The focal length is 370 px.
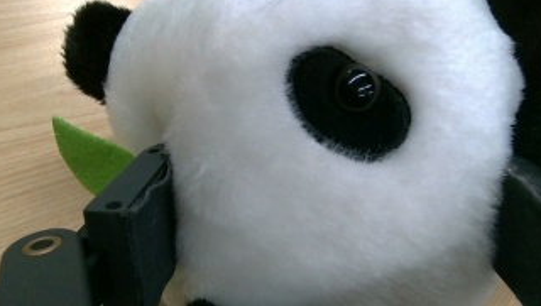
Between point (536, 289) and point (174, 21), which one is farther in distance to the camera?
point (174, 21)

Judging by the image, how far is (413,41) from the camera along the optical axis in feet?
0.225

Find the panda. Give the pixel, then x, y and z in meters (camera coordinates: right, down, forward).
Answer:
(308, 164), at (0.007, 0.002, 0.070)

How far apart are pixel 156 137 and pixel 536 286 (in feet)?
0.292

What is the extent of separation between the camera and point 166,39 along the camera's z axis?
0.086 meters

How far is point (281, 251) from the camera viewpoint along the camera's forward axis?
0.228 ft

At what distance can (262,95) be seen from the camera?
72mm

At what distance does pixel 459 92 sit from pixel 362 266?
0.125 ft

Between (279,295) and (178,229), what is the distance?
2.7 cm

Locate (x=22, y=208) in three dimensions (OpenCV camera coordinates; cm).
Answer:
(-9.1, 2.1, 13.8)

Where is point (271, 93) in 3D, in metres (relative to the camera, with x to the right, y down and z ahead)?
(0.000, -0.012, 0.072)

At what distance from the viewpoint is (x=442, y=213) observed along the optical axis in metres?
0.070

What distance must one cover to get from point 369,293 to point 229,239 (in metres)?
0.029

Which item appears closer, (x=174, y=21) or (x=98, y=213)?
(x=98, y=213)

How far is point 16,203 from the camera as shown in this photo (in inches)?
5.44

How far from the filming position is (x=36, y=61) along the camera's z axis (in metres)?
0.181

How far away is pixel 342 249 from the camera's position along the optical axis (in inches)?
2.67
